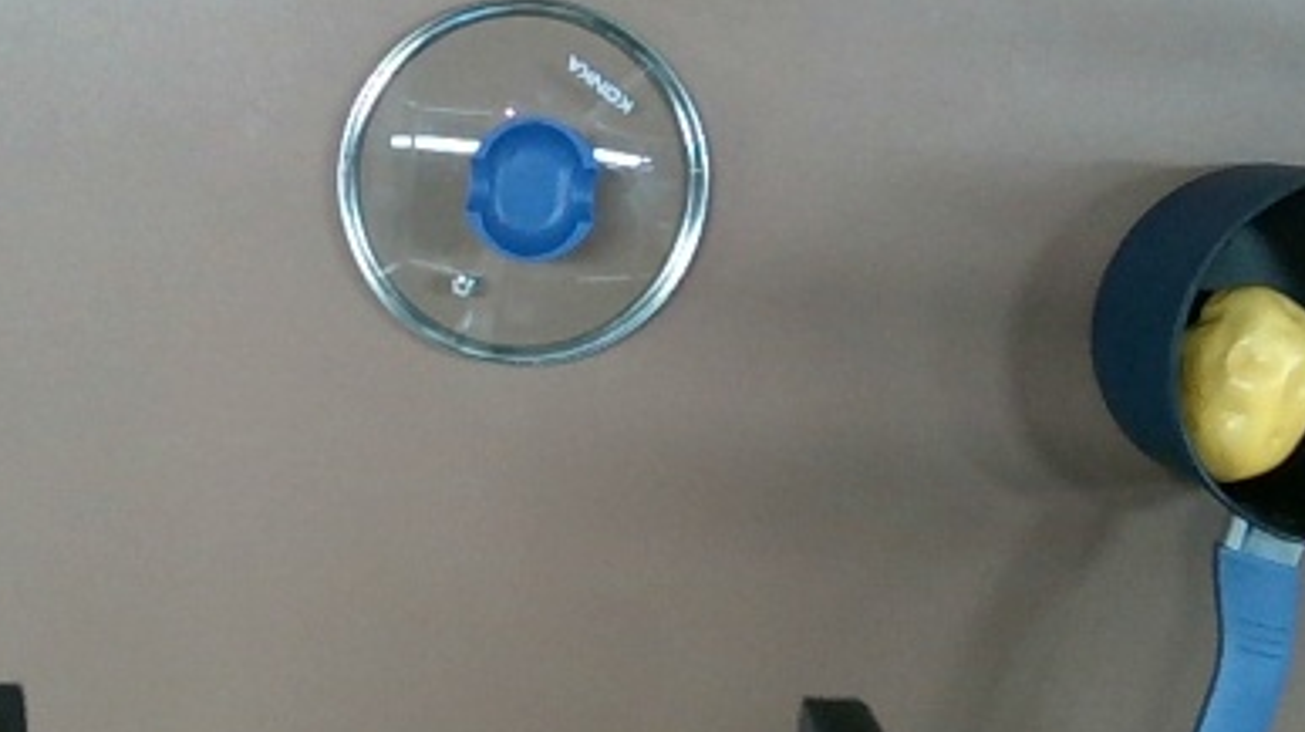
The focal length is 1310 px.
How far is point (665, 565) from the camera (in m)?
0.649
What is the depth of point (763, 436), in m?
0.642
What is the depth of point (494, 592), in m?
0.647
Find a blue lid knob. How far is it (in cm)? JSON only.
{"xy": [534, 170], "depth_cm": 56.5}
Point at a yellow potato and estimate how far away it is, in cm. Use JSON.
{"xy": [1252, 349], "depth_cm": 57.6}
